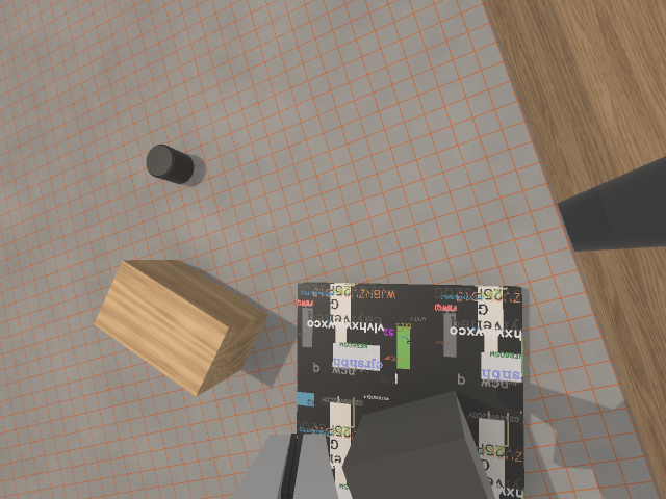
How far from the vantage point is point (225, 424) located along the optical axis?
26.8cm

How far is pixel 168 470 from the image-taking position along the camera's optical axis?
279mm

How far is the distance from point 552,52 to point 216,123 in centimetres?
105.5

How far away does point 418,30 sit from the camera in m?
0.240

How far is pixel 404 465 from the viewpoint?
165mm

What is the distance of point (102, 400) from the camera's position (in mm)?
296

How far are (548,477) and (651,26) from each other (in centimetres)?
119.5

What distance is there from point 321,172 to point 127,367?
22.1cm

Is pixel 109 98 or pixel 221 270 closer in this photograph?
pixel 221 270

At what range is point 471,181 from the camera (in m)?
0.229

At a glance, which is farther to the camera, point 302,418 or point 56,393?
point 56,393

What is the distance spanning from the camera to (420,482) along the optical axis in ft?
0.535

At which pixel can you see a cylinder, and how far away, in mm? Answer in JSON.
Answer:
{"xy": [170, 164], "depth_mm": 257}

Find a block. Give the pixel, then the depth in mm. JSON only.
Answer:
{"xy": [180, 321], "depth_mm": 218}

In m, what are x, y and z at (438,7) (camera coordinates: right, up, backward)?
(0.070, 0.159, -0.237)

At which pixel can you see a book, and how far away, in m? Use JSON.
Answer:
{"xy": [413, 362], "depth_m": 0.223}

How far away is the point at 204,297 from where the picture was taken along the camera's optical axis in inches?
9.24

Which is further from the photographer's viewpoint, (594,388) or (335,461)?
(335,461)

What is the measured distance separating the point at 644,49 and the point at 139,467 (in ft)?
4.325

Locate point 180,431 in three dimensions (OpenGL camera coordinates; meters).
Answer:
(-0.117, -0.141, -0.277)
